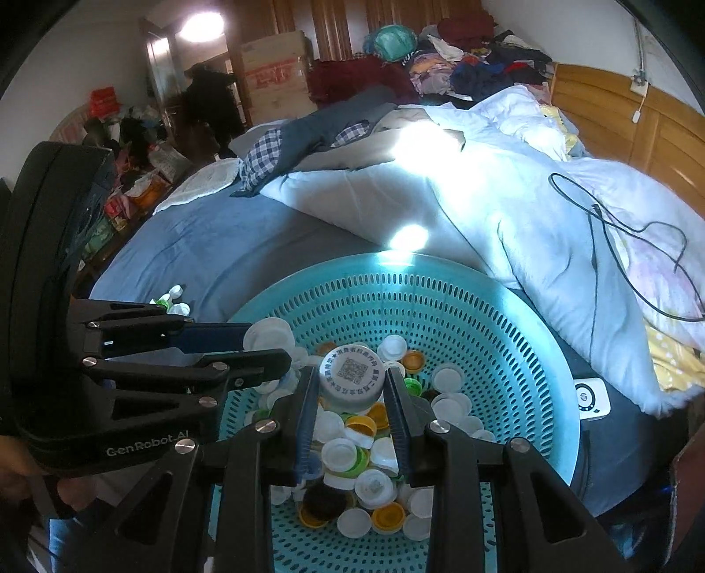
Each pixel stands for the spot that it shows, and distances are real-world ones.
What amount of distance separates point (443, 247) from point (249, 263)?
0.38 m

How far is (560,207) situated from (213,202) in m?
1.00

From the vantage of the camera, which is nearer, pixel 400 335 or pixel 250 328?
pixel 250 328

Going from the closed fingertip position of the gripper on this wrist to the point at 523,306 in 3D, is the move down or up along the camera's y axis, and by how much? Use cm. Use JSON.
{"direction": "up", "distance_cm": 3.5}

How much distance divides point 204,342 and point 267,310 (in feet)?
0.51

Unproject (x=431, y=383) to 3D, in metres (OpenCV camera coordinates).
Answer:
(0.103, 0.097, 0.313)

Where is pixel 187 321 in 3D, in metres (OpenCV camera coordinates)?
(-0.097, 0.010, 0.145)

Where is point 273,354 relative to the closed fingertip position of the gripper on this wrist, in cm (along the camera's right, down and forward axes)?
(-4.1, -0.9, 1.6)

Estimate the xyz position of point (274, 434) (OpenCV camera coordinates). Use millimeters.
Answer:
(-22, 40, 74)

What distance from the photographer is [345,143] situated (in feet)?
2.61

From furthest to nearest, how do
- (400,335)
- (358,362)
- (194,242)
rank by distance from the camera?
(194,242) → (400,335) → (358,362)

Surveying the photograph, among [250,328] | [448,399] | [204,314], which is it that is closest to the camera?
[250,328]

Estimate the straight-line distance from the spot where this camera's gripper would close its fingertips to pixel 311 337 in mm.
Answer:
223

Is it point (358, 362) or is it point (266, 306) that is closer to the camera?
point (358, 362)

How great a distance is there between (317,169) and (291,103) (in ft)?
3.36

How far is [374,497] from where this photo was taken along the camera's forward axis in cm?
20.0

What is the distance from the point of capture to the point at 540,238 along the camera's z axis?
32.7 cm

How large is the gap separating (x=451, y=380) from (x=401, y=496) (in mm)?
153

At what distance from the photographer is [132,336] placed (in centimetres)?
11.7

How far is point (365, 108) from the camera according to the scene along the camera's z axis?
32.14 inches

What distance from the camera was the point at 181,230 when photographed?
28.16 inches

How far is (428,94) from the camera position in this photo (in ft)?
4.00

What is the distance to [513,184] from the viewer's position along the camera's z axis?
1.391 ft

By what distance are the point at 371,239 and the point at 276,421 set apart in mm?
492

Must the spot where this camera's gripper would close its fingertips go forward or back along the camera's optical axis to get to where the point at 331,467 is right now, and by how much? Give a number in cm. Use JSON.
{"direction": "forward", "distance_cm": 8.5}

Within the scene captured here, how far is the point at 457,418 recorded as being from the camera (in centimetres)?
26.2

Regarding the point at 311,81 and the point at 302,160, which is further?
the point at 311,81
